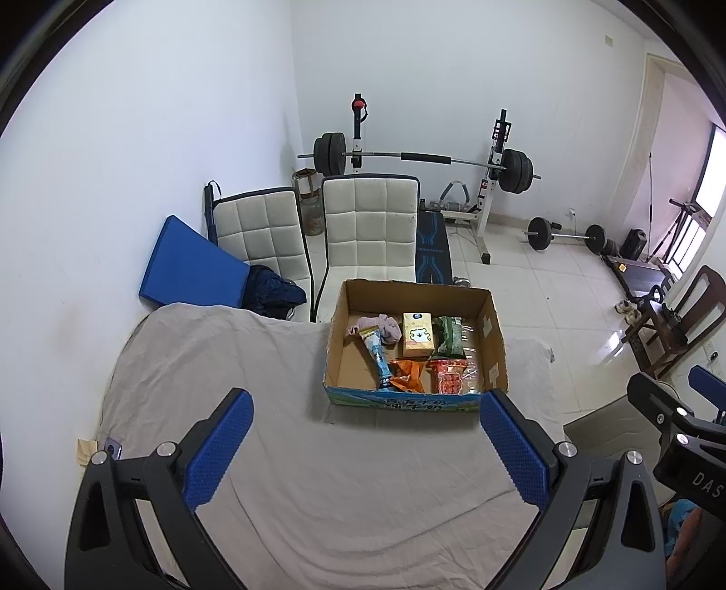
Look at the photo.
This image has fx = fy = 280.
Quick sanity check: the surface at column 338, row 417 more than 80 centimetres out from the camera? Answer in JSON. Answer: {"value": false}
Is the surface at column 291, row 489 further away from the camera than the surface at column 572, row 392? Answer in JSON. Answer: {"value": false}
Which is more close to camera, the surface at column 249, row 340 or the grey-sheeted counter @ column 295, row 454? Answer in JSON. Answer: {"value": "grey-sheeted counter @ column 295, row 454"}
I'd like the distance from the camera to the surface at column 239, row 259. (in centimetres) A rough figure will do. Answer in JSON. Answer: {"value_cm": 111}
I'm wondering how far the grey-sheeted counter @ column 295, row 454 is from the surface at column 239, row 259. (in centimetres) A rough figure will do. Answer in JSON. Answer: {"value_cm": 90}
